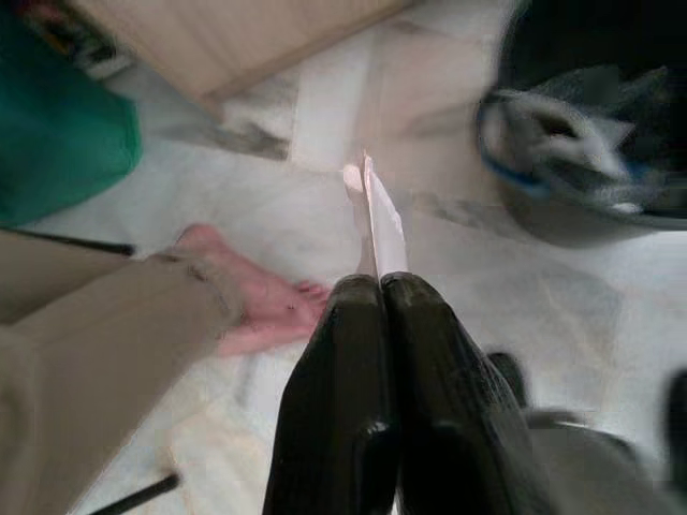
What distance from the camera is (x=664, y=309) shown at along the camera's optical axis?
597mm

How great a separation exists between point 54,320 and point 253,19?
0.489 metres

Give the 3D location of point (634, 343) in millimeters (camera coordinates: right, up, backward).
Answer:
(396, -114, -596)

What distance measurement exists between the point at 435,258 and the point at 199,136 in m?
0.518

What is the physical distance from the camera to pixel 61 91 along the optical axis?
2.645 feet

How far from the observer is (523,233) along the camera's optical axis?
65.5 centimetres

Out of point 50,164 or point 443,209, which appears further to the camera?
point 50,164

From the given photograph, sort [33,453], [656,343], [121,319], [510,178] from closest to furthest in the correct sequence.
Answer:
1. [33,453]
2. [121,319]
3. [510,178]
4. [656,343]

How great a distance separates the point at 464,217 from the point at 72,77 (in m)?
0.776

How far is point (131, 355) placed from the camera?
34.9 cm

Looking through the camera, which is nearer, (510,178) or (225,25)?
(510,178)

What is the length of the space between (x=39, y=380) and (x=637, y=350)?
0.671 metres

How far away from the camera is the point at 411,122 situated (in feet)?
2.399

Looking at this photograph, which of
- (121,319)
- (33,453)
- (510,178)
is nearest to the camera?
(33,453)

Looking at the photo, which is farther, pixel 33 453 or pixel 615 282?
pixel 615 282

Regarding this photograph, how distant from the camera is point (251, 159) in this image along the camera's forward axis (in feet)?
2.643

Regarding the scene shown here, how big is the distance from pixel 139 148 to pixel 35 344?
70.2 cm

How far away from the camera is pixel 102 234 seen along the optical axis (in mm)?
896

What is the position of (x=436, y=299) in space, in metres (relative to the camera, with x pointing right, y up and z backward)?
(0.016, -0.007, -0.077)

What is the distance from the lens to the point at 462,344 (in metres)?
0.066

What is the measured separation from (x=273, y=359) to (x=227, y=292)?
262 mm

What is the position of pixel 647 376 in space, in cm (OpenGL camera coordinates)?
(40.6, -15.5, -58.6)

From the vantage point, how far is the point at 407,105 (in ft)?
2.422
